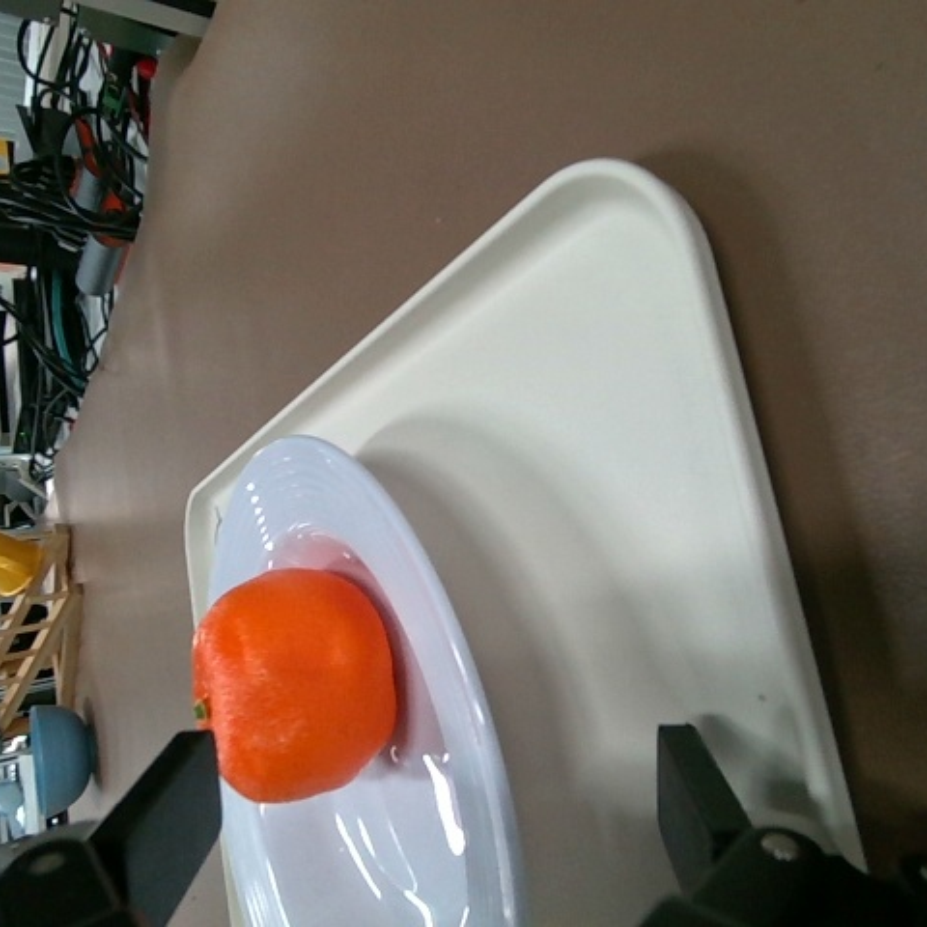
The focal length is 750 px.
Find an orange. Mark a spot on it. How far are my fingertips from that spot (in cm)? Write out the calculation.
Where the fingertips would meet: at (440, 738), depth ≈ 16.4 cm
Orange: at (294, 671), depth ≈ 21.3 cm
Ahead = object depth - fingertip depth = 21.3 - 16.4 = 4.9 cm
Right of the fingertips ≈ -4.5 cm
Down from the fingertips ≈ -0.1 cm
Distance = √(ahead² + right² + down²) = √(4.9² + (-4.5)² + (-0.1)²) = 6.7 cm
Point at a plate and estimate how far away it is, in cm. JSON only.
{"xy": [414, 844], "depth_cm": 25.0}
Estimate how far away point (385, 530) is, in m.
0.198
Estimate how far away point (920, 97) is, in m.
0.118
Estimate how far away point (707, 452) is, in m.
0.150
